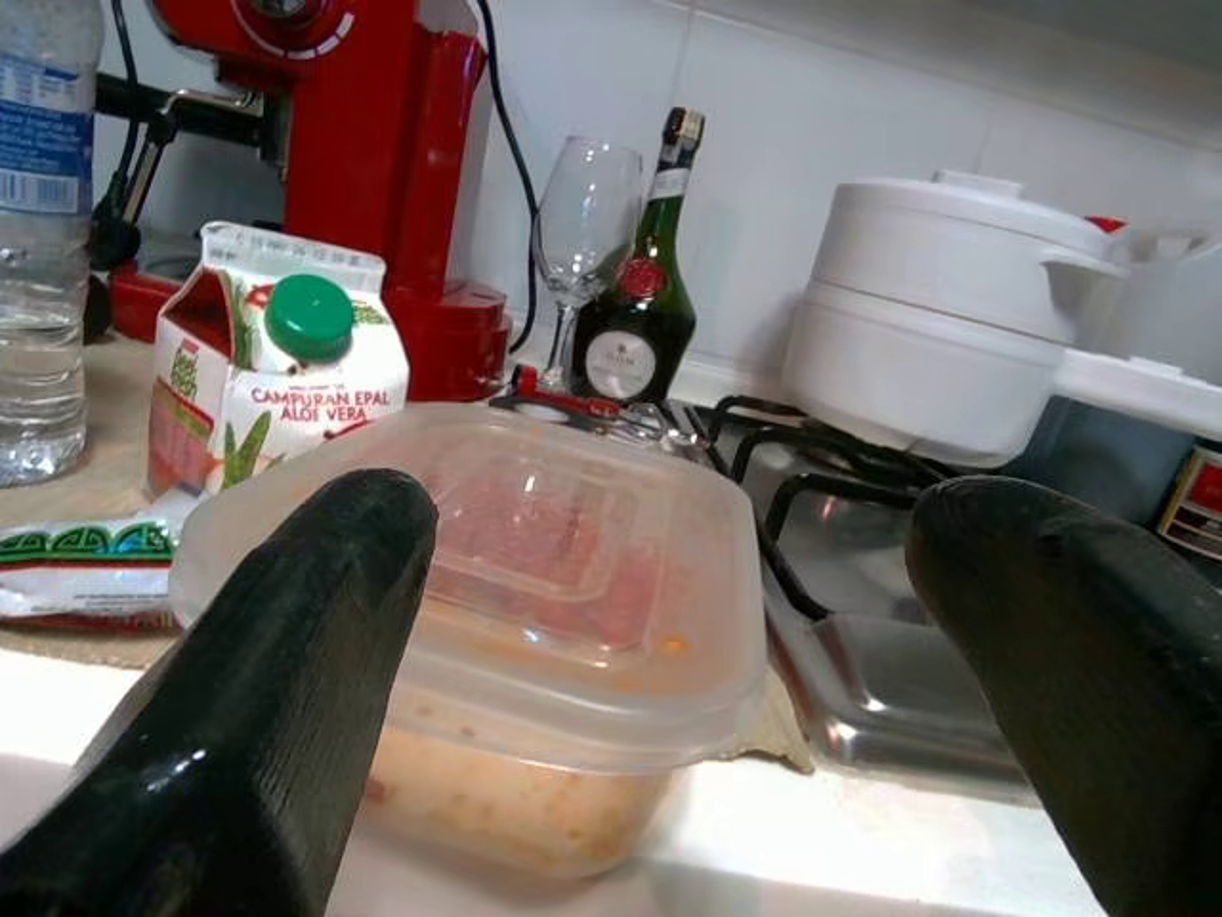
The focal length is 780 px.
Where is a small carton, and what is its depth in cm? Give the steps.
Pixel: (268, 381)
Edges: (155, 359), (407, 359)
Apparent size = 407 - 155 = 252 px
Physical size ≈ 8.6 cm
Distance = focal length * physical size / apparent size = 780 * 8.6 / 252 = 26.6 cm
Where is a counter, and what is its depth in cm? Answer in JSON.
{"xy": [802, 851], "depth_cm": 20.0}
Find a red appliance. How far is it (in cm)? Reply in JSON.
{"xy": [354, 134], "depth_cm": 46.4}
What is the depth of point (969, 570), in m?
0.09
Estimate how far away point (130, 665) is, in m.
0.20
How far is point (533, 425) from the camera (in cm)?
30.9
